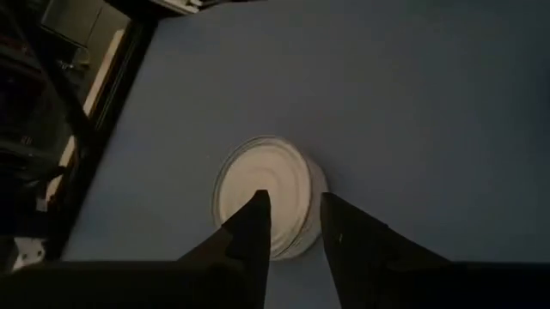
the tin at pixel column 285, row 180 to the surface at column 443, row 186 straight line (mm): 90
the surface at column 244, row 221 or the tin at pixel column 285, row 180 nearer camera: surface at column 244, row 221
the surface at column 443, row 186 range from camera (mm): 156
